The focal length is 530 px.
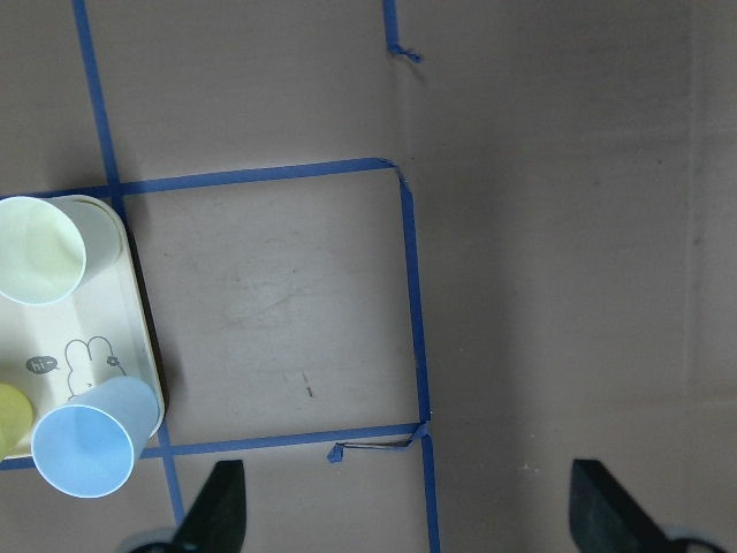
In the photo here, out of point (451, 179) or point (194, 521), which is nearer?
point (194, 521)

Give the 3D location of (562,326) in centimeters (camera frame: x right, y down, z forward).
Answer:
(16.8, 4.2, 47.1)

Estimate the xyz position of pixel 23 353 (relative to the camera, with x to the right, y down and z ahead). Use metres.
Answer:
(-0.309, 0.066, 0.472)

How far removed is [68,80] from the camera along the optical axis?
1.390 feet

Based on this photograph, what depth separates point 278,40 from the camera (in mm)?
419

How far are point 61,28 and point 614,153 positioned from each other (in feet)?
1.484

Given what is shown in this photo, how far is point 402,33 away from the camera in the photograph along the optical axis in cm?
41.9

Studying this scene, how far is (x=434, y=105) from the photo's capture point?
1.412ft

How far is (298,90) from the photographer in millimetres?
427

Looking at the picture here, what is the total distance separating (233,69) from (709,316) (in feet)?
1.498

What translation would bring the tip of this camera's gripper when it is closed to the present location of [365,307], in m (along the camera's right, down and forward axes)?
(-0.018, -0.033, 0.305)

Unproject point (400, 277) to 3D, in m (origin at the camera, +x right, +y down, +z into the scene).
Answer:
(0.025, -0.001, 0.460)

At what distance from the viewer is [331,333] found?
47.0 cm

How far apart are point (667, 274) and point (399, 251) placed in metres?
0.233

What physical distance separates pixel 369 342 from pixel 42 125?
32.3cm

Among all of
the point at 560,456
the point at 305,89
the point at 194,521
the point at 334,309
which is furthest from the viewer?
the point at 560,456

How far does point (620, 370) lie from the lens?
0.480m

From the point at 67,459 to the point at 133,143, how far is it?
25.9cm

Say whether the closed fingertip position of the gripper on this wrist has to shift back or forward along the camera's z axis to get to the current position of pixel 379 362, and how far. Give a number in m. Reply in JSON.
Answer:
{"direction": "forward", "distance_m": 0.316}

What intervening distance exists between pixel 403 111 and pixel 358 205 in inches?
3.31

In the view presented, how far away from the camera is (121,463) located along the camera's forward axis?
0.433 metres

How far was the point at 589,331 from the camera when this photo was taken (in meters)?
0.472

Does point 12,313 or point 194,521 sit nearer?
point 194,521

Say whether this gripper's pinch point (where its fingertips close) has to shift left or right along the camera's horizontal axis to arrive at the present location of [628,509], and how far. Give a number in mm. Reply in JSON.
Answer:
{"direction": "right", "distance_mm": 44}

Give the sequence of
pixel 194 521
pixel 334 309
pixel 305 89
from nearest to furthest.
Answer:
pixel 194 521
pixel 305 89
pixel 334 309

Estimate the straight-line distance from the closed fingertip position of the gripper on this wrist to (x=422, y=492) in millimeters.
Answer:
373
